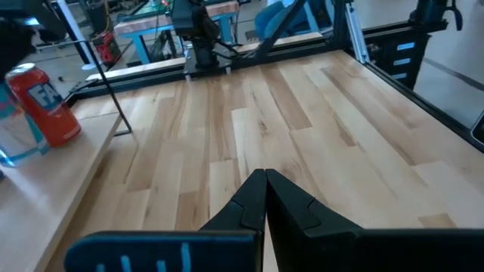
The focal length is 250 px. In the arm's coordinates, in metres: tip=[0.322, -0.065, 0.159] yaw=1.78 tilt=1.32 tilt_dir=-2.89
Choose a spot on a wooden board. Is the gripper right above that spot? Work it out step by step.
Wooden board: pixel (42, 188)
Going straight down, the gripper lands: below the picture
Gap right in the picture: about -0.299 m
Gap up in the picture: about 0.147 m
Picture right, in the arm's axes = (cos(yaw), sin(yaw)) = (cos(1.78), sin(1.78)) = (-0.208, 0.978)
Picture up, in the arm's axes = (-sin(yaw), cos(yaw)) = (-0.978, -0.208)
Move = gap right * picture right + gap up * picture up = -0.299 * (-0.208, 0.978) + 0.147 * (-0.978, -0.208) = (-0.082, -0.323) m
Goal = tip + move = (0.322, -0.065) + (-0.082, -0.323) = (0.240, -0.388) m
Length of the move = sqrt((-0.082)^2 + (-0.323)^2) = 0.333 m
Lined up (within 0.02 m)? 0.333 >= 0.02, so no
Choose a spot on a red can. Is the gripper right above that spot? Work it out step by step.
Red can: pixel (41, 99)
Going straight down, the gripper lands: below the picture
Gap right in the picture: about -0.313 m
Gap up in the picture: about 0.242 m
Picture right, in the arm's axes = (cos(yaw), sin(yaw)) = (cos(1.78), sin(1.78)) = (-0.208, 0.978)
Picture up, in the arm's axes = (-sin(yaw), cos(yaw)) = (-0.978, -0.208)
Move = gap right * picture right + gap up * picture up = -0.313 * (-0.208, 0.978) + 0.242 * (-0.978, -0.208) = (-0.172, -0.356) m
Goal = tip + move = (0.322, -0.065) + (-0.172, -0.356) = (0.150, -0.421) m
Length of the move = sqrt((-0.172)^2 + (-0.356)^2) = 0.395 m
Lined up (within 0.02 m)? 0.395 >= 0.02, so no
